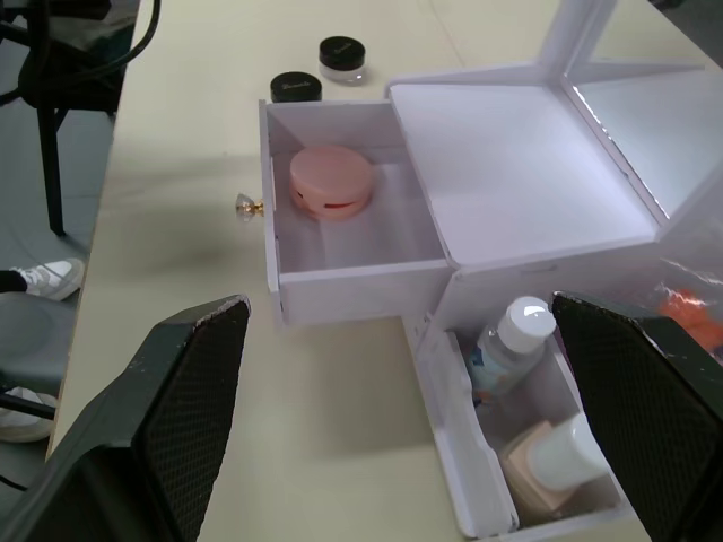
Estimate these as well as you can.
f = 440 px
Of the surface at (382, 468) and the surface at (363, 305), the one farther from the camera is the surface at (382, 468).
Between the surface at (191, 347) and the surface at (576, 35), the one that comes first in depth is the surface at (191, 347).
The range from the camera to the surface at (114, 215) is 37 centimeters.
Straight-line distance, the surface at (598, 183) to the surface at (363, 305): 16 centimeters.
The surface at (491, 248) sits 23 centimeters from the camera.
